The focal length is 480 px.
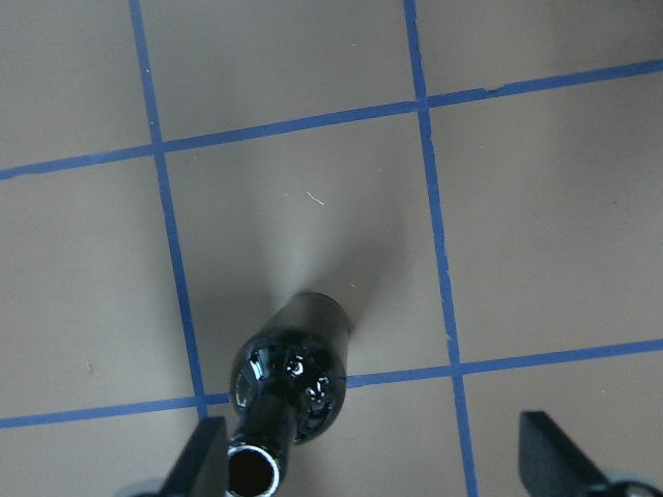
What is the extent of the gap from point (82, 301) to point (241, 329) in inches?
6.13

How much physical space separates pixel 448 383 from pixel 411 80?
27.3 cm

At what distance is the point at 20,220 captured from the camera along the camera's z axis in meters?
0.45

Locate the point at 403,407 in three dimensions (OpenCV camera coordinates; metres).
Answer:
(0.060, 0.149, 0.440)

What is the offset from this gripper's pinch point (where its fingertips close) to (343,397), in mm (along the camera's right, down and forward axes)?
(-7, 31, 126)

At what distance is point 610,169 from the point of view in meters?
0.41

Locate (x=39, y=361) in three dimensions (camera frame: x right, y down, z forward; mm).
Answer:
(-289, 113, 462)

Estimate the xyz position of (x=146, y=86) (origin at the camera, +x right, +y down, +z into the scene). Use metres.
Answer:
(-0.173, -0.144, 0.433)

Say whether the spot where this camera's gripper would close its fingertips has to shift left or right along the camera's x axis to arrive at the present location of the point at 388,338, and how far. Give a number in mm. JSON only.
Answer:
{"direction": "right", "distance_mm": 36}

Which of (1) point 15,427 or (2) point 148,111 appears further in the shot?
(1) point 15,427

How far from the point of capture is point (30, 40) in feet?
1.43

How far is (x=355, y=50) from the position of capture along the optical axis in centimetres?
41.7

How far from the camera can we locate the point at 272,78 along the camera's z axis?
0.42 meters

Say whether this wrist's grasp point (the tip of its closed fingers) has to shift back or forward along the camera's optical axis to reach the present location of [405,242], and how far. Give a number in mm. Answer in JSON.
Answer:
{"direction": "forward", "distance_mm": 268}

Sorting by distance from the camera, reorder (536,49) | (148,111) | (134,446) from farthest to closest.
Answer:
(134,446) → (148,111) → (536,49)

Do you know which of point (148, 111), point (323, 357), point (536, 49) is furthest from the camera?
point (148, 111)

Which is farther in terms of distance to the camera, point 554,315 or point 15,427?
point 15,427

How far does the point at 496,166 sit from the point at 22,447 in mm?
529

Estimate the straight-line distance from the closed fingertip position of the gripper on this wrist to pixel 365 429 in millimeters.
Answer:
306

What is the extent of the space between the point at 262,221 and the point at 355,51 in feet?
0.56

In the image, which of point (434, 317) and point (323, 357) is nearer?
point (323, 357)

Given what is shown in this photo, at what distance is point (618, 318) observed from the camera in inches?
16.54

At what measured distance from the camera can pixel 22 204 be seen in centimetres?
45.0

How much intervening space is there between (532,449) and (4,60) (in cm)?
52.7

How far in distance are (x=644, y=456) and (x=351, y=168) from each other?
0.37 metres

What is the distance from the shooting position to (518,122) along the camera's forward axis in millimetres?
412

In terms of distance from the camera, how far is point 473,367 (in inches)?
17.03
